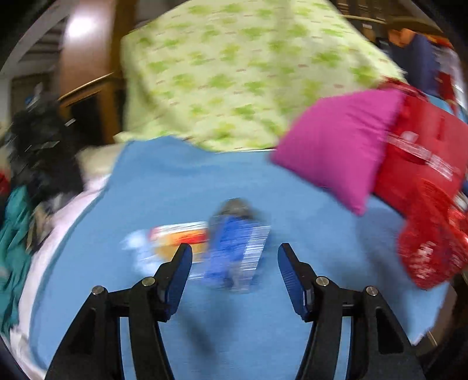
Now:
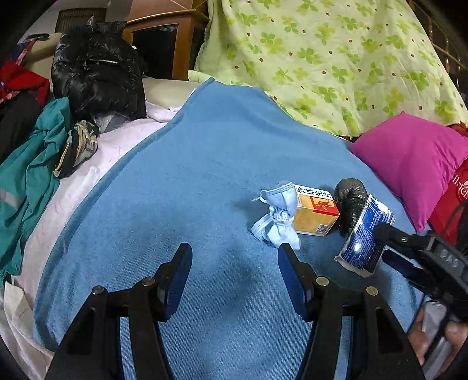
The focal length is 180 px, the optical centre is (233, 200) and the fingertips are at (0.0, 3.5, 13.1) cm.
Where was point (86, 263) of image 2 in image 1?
[60, 309]
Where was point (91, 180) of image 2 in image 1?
[51, 251]
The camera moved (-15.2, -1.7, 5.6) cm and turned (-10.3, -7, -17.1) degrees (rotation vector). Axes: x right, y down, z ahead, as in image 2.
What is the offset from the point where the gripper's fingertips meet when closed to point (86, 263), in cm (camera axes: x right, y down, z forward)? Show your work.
Same point in image 1: (60, 309)
Lens distortion: too large to triangulate
Depth by eye ≈ 14.3 cm
Right of the camera ≈ -16.7 cm
Down from the camera ≈ 7.1 cm
Offset = (right, down, depth) - fingertips = (-16.7, 7.1, 14.3) - (0.0, 3.5, 13.1) = (-16.7, 3.6, 1.2) cm
Between the fingers? no
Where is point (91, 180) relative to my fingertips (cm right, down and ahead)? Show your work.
Same point in image 1: (51, 251)
Lens distortion: too large to triangulate
Depth by eye ≈ 23.2 cm
Right of the camera ≈ -24.0 cm
Down from the camera ≈ -3.4 cm
Offset = (right, down, depth) - fingertips = (-24.0, -3.4, 23.2) - (0.0, 3.5, 13.1) = (-24.0, -6.9, 10.1) cm
Between the fingers? no
